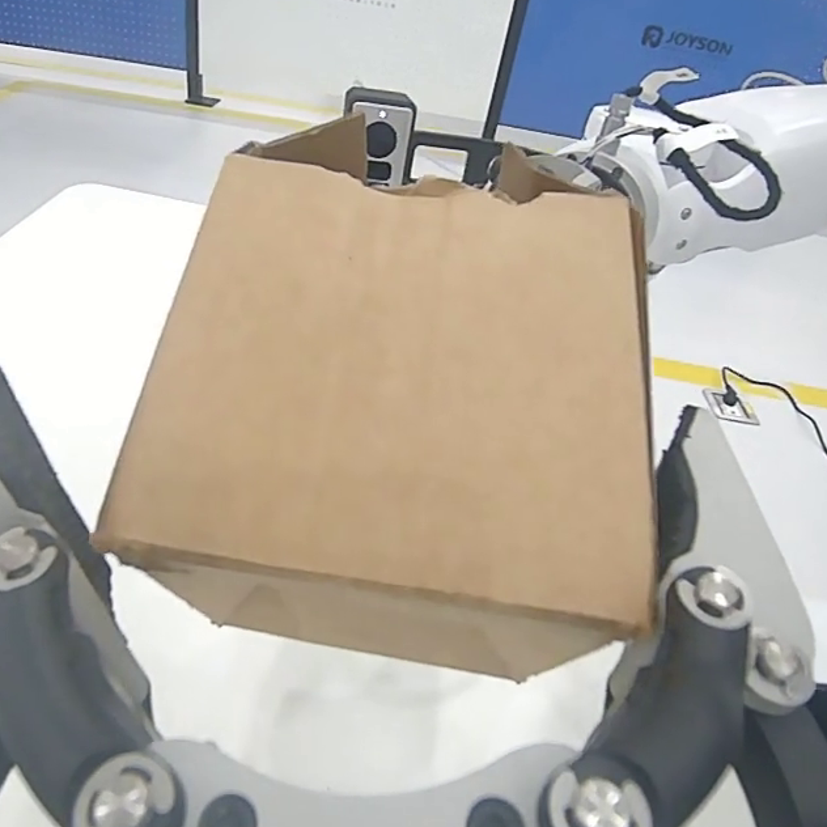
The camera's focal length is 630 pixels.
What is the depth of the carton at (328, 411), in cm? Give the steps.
True span ≈ 8.3 cm
Endpoints: (141, 391), (650, 446)
Apparent span = √((650 − 141)² + (446 − 391)²) = 512 px
Distance = focal length × true span ÷ apparent span = 630 × 8.3 ÷ 512 = 10.2 cm
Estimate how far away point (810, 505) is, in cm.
138.2
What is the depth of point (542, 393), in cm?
10.5
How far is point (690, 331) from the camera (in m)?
1.922
